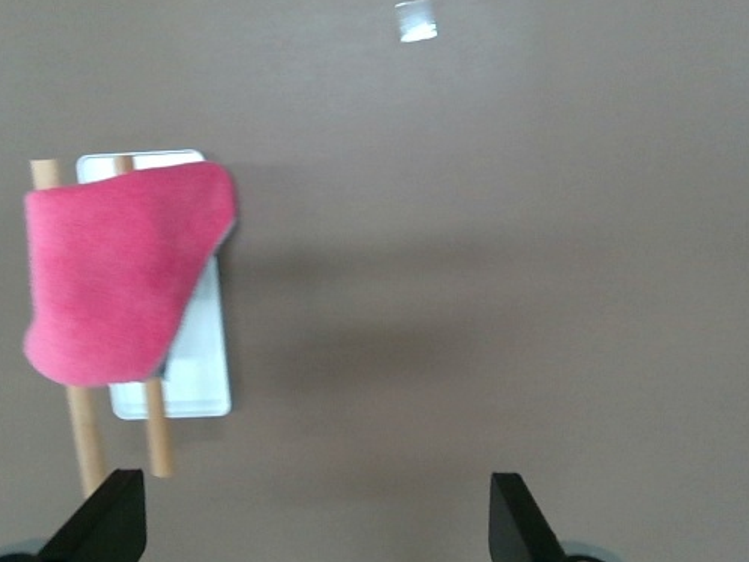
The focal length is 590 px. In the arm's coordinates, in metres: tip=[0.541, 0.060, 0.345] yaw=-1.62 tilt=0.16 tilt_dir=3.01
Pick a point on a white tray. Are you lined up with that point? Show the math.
White tray: pixel (196, 369)
Where the gripper would land: (350, 236)
Gap right in the image ~ -0.140 m
Gap up in the image ~ -0.117 m
Image right, in the arm's axes = (cos(yaw), sin(yaw)) = (cos(-1.62), sin(-1.62)) = (-0.049, -0.999)
Image up, in the arm's axes = (-sin(yaw), cos(yaw)) = (0.999, -0.049)
Move = gap right * image right + gap up * image up = -0.140 * (-0.049, -0.999) + (-0.117) * (0.999, -0.049) = (-0.110, 0.146) m
Goal = tip + move = (0.541, 0.060) + (-0.110, 0.146) = (0.431, 0.206) m
Distance to move = sqrt((-0.110)**2 + 0.146**2) = 0.183 m
Lined up (within 0.02 m)? 0.183 >= 0.02, so no
